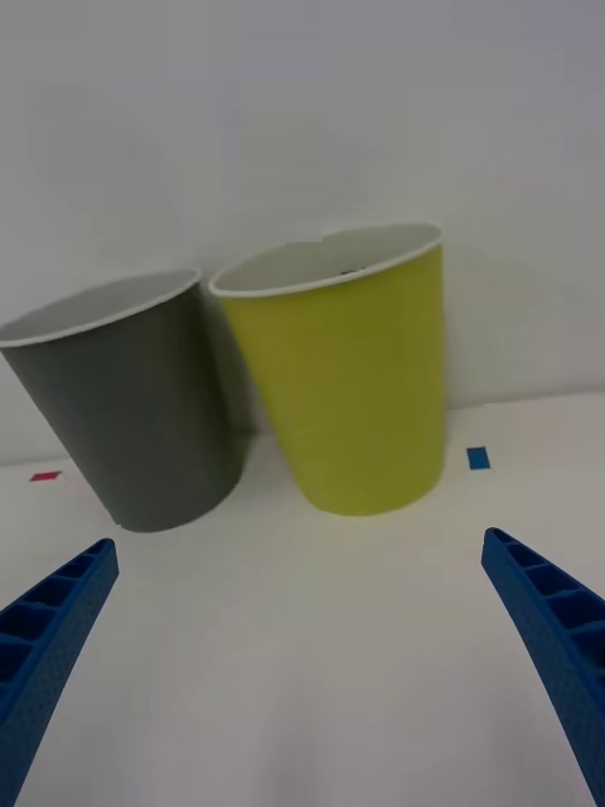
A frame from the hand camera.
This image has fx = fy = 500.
| longest side of the light green bin at (x=361, y=377) | 27.9 cm |
| the light green bin at (x=361, y=377) physical width | 16.6 cm |
| the light green bin at (x=361, y=377) to the gray bin at (x=132, y=404) straight line | 20.0 cm |
